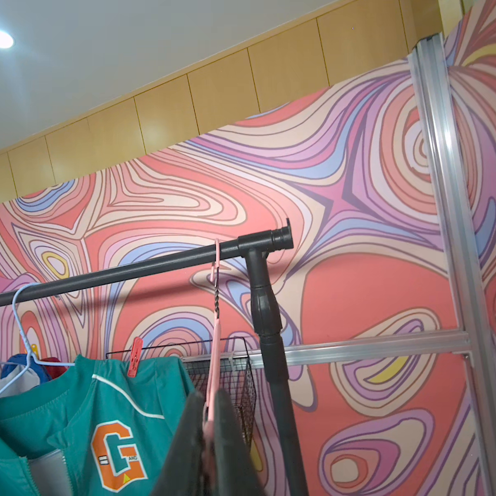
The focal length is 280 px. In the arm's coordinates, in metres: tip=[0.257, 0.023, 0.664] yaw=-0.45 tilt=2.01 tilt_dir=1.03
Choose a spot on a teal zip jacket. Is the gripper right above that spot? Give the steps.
Teal zip jacket: at (79, 436)
Where the gripper would land: (212, 406)
Offset right in the image ≈ -0.225 m
Offset up in the image ≈ 0.299 m, after correcting for the viewing angle (in raw pixels, the point is below the landing spot)
Image right, in the arm's axes = (cos(yaw), sin(yaw)) = (cos(-0.45), sin(-0.45)) = (0.900, -0.435)
Image up, in the arm's axes = (-sin(yaw), cos(yaw)) = (0.435, 0.900)
Move = offset right × image right + offset up × image up = -0.225 × (0.900, -0.435) + 0.299 × (0.435, 0.900) = (-0.072, 0.367) m
Goal = tip + move = (0.257, 0.023) + (-0.072, 0.367) = (0.185, 0.390) m
Distance to move = √((-0.072)² + 0.367²) = 0.374 m
Lined up (within 0.02 m)? 0.374 ≥ 0.02, so no
